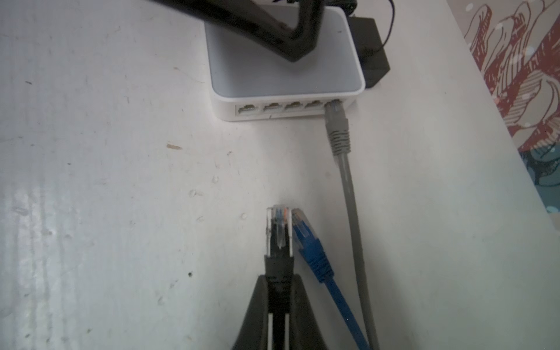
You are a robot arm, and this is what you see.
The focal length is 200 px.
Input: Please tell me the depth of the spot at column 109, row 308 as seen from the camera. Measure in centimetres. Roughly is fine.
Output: 9
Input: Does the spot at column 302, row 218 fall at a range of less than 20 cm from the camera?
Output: yes
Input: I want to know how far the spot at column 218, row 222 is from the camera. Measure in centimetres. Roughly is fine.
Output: 12
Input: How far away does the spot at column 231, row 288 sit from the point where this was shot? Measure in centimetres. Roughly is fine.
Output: 11
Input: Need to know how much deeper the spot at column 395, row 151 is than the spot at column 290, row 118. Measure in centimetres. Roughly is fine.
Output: 3
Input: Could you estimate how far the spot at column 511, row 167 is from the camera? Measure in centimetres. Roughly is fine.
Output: 25
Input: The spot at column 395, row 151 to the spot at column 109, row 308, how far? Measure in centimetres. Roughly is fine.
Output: 22
